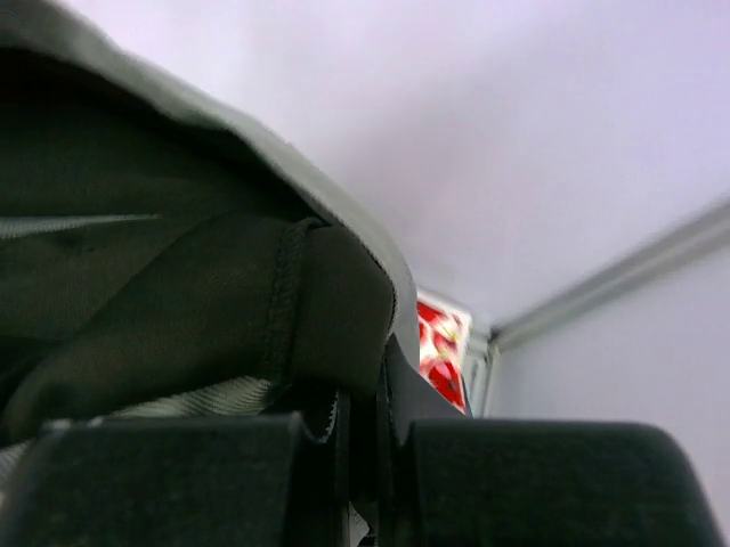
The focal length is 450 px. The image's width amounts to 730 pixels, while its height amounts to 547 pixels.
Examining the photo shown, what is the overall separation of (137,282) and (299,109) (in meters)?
0.384

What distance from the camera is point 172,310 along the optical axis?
97 millimetres

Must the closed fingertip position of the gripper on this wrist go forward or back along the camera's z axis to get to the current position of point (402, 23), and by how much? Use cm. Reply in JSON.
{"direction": "forward", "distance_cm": 19.1}

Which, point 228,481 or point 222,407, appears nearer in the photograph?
point 228,481

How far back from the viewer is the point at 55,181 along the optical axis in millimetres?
104

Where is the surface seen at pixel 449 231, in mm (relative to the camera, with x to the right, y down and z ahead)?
(98, -57, 547)

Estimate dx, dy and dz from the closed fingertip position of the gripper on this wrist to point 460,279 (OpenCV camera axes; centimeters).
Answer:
(13.0, -1.7, 48.6)

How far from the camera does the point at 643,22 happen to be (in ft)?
0.968

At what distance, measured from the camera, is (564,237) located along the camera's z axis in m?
0.496

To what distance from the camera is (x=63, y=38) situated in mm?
99

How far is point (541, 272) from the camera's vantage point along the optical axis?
564 mm

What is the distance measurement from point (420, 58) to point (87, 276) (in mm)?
332

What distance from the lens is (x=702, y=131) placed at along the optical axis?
0.345m

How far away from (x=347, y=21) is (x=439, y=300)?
16.75 inches

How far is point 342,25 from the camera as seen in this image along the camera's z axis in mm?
355

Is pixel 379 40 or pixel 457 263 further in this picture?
pixel 457 263

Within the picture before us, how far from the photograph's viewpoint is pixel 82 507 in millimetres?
30

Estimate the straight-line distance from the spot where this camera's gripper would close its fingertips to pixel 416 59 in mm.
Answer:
295

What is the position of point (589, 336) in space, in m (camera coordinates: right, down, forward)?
(0.248, 0.066, 0.501)

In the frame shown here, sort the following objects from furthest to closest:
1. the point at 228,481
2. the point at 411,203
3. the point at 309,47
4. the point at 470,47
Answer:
the point at 411,203 → the point at 309,47 → the point at 470,47 → the point at 228,481

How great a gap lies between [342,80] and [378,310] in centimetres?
35.5

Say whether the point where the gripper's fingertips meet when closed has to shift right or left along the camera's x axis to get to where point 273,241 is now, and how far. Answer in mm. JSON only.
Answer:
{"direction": "left", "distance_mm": 20}

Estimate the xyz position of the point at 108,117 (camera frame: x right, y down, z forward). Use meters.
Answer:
(-0.066, -0.041, 0.112)

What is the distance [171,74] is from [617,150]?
0.433 meters

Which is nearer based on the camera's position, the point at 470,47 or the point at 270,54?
the point at 470,47

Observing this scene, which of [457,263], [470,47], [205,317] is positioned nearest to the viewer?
[205,317]

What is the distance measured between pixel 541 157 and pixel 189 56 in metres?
0.348
